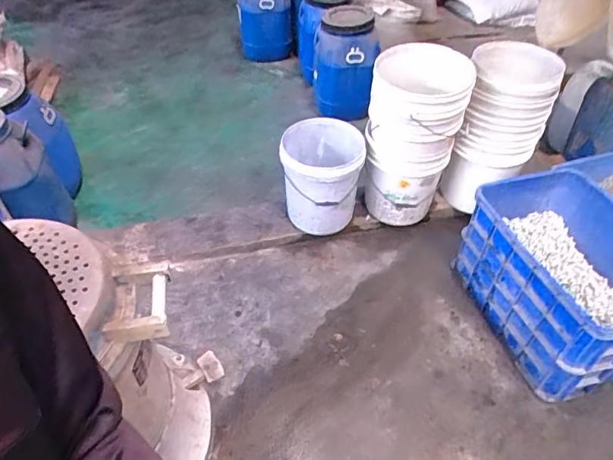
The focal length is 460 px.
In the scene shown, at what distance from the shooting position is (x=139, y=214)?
208.4 centimetres

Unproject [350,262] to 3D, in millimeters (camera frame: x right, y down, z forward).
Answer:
(171, 127, 1808)

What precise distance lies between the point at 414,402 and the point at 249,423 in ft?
1.64

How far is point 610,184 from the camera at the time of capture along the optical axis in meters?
1.96

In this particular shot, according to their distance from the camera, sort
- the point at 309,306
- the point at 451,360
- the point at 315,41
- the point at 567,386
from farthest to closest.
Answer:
1. the point at 315,41
2. the point at 309,306
3. the point at 451,360
4. the point at 567,386

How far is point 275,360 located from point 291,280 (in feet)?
1.15

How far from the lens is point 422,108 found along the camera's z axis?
1458 mm

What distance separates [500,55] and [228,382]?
144.0cm

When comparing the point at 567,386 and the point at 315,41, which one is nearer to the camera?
the point at 567,386

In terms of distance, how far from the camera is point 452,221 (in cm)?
194.3

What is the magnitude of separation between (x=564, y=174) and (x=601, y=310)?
1.641ft

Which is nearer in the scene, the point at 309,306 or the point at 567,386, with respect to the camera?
the point at 567,386

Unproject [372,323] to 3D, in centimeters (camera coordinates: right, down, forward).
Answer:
(22.9, 32.7, 160.6)

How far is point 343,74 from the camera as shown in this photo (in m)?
2.48

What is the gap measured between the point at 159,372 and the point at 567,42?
6.407 ft

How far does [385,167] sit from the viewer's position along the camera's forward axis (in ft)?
5.44

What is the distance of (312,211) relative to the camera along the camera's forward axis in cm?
171.2

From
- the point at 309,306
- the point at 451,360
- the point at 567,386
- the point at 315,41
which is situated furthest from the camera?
the point at 315,41

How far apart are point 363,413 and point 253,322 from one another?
47.1cm

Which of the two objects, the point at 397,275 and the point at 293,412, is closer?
the point at 293,412

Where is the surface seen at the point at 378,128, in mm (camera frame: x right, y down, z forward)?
(251, -355, 1613)

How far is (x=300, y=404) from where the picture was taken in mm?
1387

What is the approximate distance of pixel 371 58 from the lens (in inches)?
90.22
